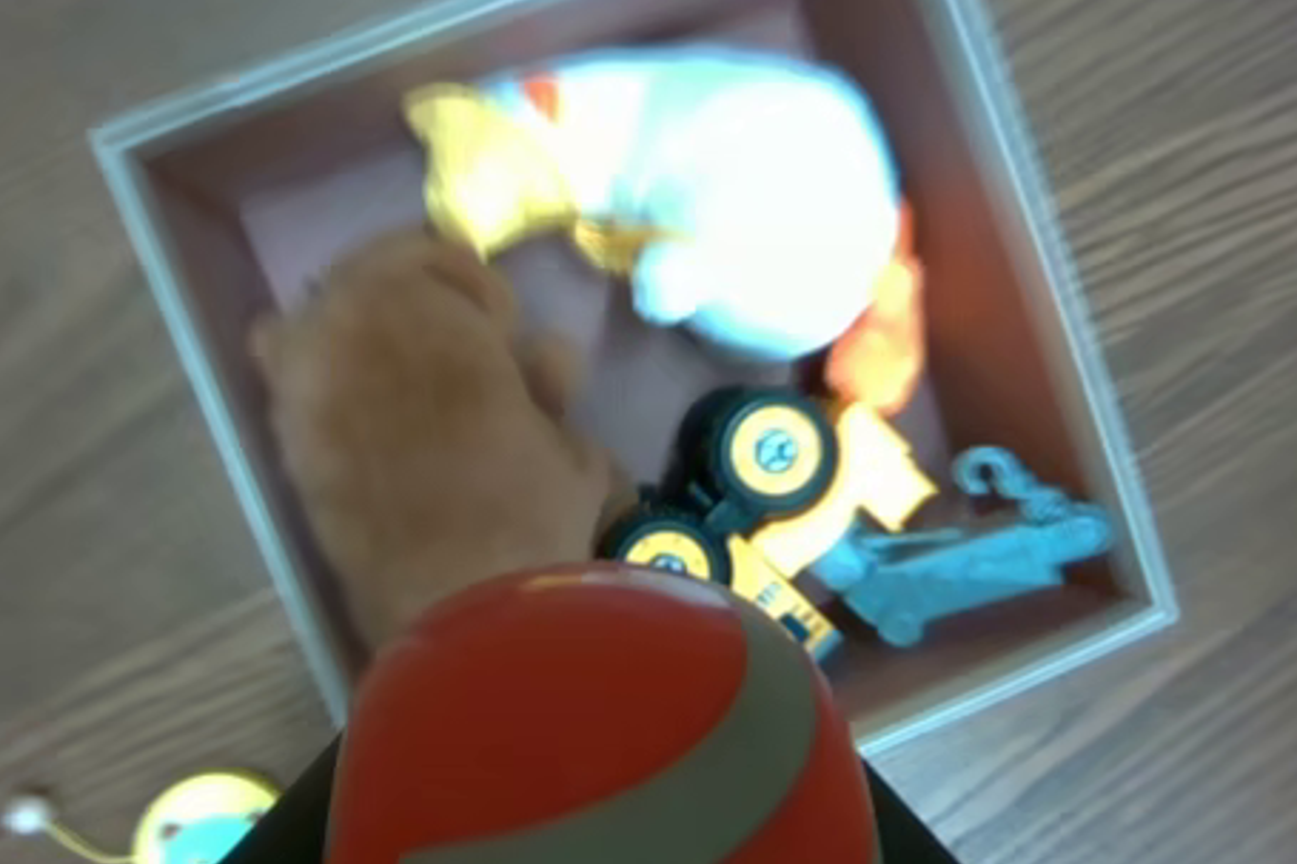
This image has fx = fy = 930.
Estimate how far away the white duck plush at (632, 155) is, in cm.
24.1
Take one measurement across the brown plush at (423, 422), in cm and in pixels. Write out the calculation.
Physical size ≈ 7.9 cm
Edges: (291, 478), (574, 358)
Apparent size = √((574 - 291)² + (478 - 358)²) = 307 px
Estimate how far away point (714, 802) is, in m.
0.064
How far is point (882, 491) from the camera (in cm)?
24.8
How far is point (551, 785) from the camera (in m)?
0.063
